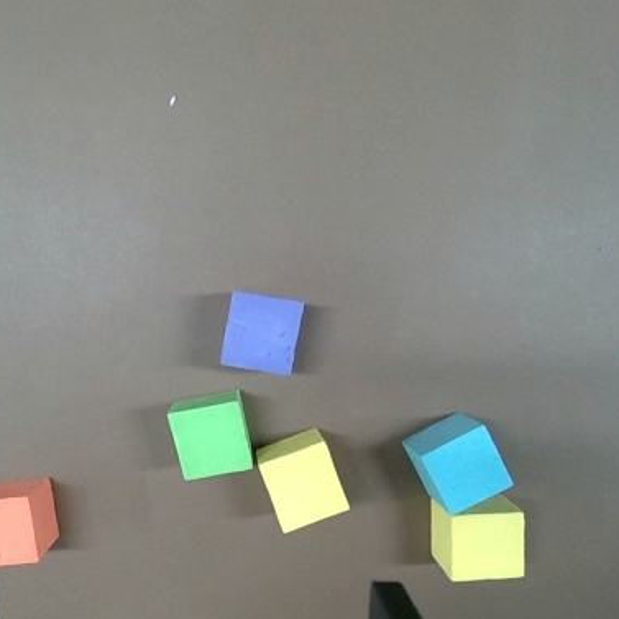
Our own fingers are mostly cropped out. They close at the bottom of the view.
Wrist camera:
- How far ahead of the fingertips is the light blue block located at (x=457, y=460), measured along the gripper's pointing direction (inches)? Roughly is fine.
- Estimated 14 in.
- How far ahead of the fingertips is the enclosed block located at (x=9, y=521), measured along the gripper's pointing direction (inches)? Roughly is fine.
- Estimated 15 in.
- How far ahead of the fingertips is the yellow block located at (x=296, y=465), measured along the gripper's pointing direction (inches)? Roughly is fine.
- Estimated 14 in.
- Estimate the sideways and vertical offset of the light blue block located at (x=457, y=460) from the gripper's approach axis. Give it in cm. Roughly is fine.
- It's 20 cm to the right and 4 cm down.
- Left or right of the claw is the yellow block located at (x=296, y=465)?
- Pretty sure it's right.
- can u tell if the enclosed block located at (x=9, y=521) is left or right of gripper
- Pretty sure it's left.
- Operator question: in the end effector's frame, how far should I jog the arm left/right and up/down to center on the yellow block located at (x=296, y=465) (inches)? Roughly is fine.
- The sideways and vertical offset from the gripper's axis to the yellow block located at (x=296, y=465) is 3 in to the right and 2 in down.
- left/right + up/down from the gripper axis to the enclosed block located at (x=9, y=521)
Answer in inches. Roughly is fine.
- In the gripper's frame, pointing the fingers straight at the enclosed block located at (x=9, y=521) calls for a shift of 7 in to the left and 4 in down.
